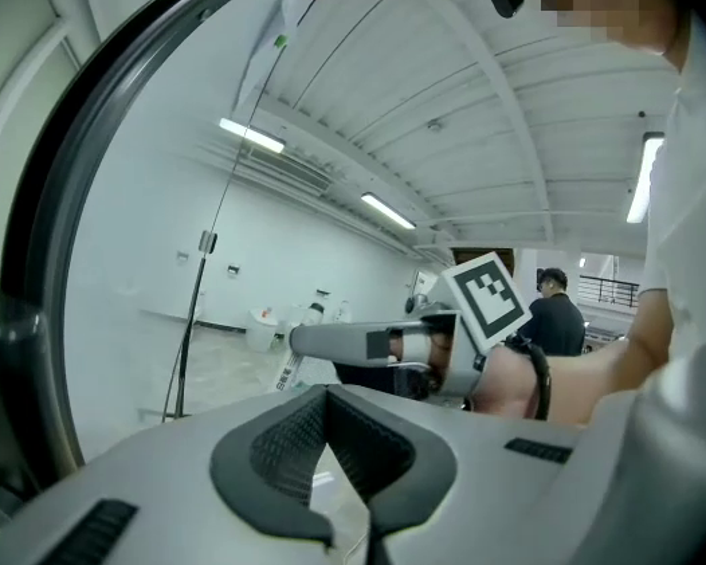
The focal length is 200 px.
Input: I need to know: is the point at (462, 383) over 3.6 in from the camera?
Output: Yep.
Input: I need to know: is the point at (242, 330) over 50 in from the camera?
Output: Yep.
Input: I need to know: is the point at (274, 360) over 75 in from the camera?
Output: Yep.
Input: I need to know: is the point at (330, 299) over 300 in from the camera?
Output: Nope.
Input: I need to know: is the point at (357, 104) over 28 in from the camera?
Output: Yep.
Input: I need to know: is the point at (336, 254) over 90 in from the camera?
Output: Yep.
